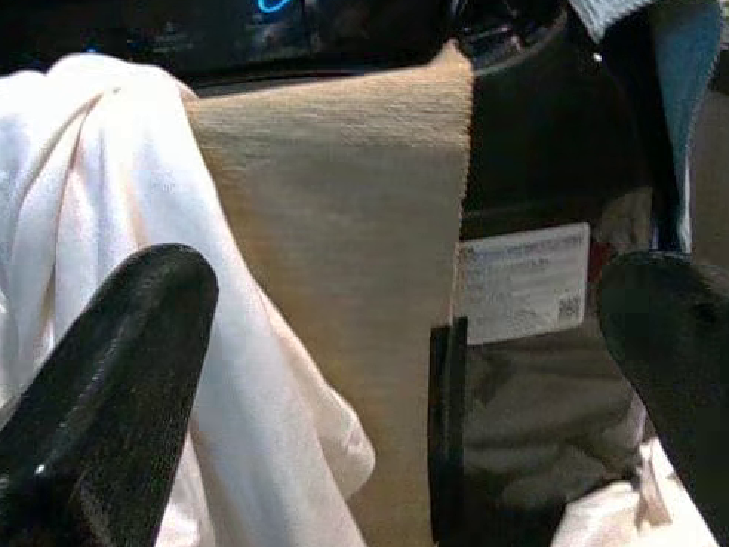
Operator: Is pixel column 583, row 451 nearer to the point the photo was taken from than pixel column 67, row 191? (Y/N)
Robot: N.
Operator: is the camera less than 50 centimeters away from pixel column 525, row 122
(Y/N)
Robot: Y.
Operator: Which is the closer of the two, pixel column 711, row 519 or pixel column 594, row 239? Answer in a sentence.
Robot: Pixel column 711, row 519 is in front.
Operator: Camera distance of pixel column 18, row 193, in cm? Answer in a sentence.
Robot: It's 22.6 centimeters away.
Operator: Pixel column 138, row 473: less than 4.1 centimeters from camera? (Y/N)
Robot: N.
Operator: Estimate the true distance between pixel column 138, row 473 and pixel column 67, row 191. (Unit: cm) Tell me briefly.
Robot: Roughly 18.8 centimeters in a straight line.
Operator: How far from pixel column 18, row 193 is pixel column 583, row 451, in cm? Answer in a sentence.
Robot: They're about 31.0 centimeters apart.
